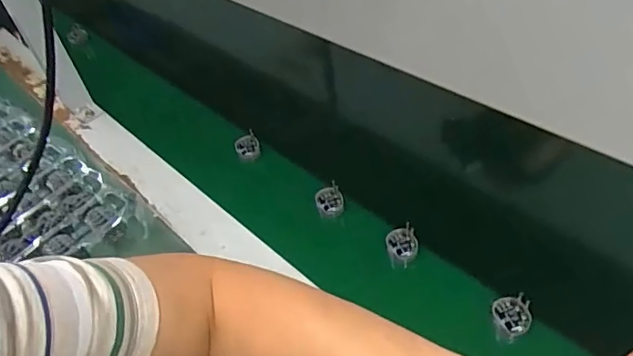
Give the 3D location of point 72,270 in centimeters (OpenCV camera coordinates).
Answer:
(-14.6, 5.5, 31.7)

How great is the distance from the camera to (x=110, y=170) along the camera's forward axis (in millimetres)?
584

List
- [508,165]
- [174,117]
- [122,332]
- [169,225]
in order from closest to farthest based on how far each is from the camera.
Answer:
[122,332] < [169,225] < [174,117] < [508,165]

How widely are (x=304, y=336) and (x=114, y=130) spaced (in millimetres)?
427

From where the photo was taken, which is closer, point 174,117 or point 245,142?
point 245,142

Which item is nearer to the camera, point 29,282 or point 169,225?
point 29,282

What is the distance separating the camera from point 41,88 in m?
0.75

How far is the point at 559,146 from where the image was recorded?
94.7cm

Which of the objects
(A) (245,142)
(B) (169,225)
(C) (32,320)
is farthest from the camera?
(A) (245,142)

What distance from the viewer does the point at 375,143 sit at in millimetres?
1045

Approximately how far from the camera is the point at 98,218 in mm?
505

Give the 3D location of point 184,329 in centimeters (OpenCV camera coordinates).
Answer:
(-9.0, 10.3, 36.1)

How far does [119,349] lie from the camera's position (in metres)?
0.32

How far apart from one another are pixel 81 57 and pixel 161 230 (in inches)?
18.42

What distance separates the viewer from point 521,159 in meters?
1.00

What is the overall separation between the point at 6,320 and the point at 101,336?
0.171 ft

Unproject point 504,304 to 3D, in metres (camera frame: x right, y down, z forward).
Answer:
(0.145, 0.097, 0.407)

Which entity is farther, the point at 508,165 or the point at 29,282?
the point at 508,165

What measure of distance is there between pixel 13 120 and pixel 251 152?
308 millimetres

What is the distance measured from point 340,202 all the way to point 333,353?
0.648 ft

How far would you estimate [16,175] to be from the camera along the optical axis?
0.58 metres

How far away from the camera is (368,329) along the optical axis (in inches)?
13.75
